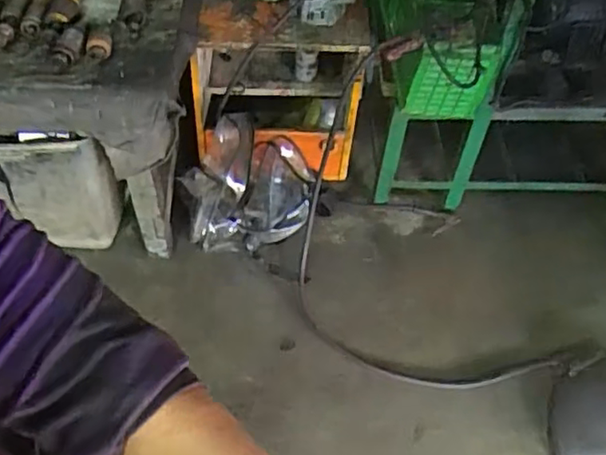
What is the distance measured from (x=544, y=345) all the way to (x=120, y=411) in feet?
4.570

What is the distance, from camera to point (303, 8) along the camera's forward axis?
4.806 ft

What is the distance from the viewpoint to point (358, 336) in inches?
61.17

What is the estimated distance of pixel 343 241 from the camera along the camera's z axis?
171.2 cm

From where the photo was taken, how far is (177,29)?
1.314 meters

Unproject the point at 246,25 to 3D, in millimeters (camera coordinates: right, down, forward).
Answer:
(-137, -486, 1481)

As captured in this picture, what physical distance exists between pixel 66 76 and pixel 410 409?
3.337 feet

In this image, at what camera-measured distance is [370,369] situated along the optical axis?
150.1 cm

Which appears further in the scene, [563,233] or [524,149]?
[563,233]

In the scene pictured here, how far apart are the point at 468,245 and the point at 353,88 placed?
53.9 centimetres

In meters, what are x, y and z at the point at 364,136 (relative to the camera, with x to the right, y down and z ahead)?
(0.167, -0.257, 1.769)

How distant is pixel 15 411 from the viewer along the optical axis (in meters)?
0.346

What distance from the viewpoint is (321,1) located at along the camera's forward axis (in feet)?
4.869

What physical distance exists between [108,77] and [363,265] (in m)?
0.813

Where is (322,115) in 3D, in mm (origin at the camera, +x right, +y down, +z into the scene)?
(55, -327, 1827)

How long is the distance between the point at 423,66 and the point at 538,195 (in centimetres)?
66.0

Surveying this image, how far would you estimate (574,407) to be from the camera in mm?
1438

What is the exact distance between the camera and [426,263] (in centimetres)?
171.0

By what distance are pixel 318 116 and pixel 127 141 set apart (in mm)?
693

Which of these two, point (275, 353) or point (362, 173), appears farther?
point (362, 173)
